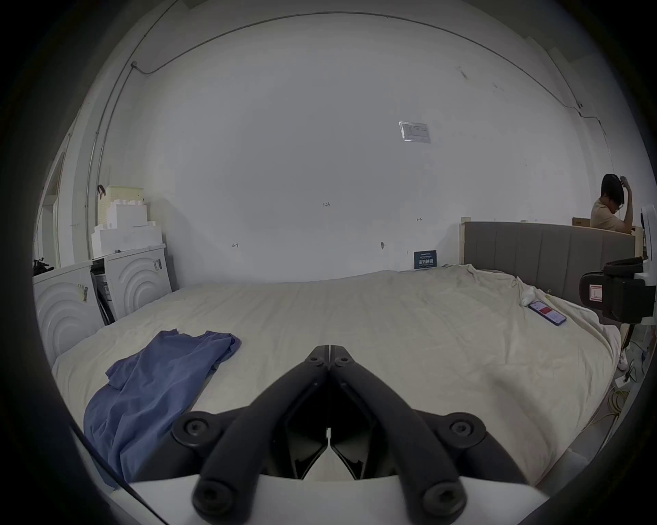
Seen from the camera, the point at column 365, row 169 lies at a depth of 1.130 m.
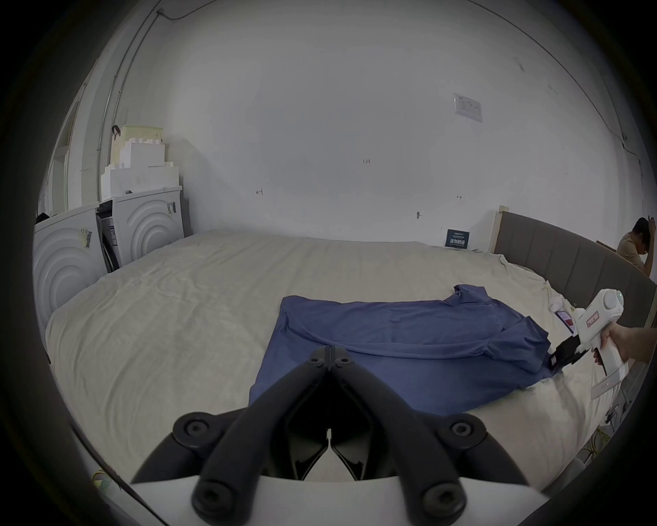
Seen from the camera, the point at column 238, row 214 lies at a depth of 1.175 m.
